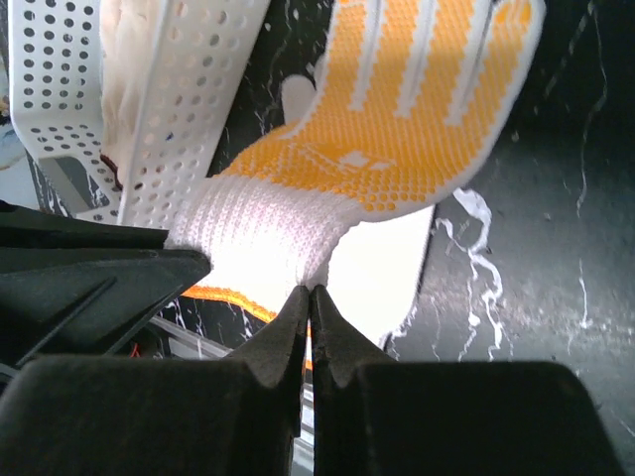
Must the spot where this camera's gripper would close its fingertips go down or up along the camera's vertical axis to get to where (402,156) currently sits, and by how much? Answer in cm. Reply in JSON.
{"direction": "up", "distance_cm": 6.2}

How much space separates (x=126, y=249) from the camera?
15.2 centimetres

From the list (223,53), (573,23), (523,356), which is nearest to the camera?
(573,23)

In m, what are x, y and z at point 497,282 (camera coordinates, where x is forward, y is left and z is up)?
(0.221, -0.102, -0.023)

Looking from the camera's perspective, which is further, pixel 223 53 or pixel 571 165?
pixel 223 53

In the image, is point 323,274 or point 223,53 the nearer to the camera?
point 323,274

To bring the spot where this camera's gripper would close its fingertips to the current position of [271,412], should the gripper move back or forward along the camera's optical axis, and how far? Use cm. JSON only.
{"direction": "back", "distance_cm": 10.3}

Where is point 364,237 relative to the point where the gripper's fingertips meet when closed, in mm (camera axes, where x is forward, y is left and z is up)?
(115, -34, 23)

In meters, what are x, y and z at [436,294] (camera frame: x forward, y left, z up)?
(0.246, -0.075, -0.033)

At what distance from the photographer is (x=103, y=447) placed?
0.029 metres

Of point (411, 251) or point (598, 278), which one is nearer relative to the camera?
point (598, 278)

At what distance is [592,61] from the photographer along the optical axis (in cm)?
17.1

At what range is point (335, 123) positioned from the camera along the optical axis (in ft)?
0.716

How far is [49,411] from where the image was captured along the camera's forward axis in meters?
0.030

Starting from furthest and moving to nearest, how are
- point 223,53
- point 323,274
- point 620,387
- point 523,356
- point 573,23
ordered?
1. point 223,53
2. point 523,356
3. point 620,387
4. point 573,23
5. point 323,274

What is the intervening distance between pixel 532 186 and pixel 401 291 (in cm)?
10.1

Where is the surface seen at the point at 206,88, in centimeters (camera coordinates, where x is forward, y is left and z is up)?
(27.7, 8.0, 11.0)

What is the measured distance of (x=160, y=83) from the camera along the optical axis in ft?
0.801

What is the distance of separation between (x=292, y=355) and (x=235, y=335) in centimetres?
33.0

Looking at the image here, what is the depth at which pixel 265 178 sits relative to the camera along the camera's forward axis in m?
0.161

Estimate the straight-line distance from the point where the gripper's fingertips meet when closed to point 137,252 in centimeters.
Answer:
7.0

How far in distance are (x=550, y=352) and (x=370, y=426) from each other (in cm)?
22.6

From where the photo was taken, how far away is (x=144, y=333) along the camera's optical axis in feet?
1.644

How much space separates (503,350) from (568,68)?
0.153 metres

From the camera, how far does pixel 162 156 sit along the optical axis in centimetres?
29.3

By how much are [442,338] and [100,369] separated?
0.245m

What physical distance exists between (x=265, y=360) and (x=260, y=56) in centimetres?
26.4
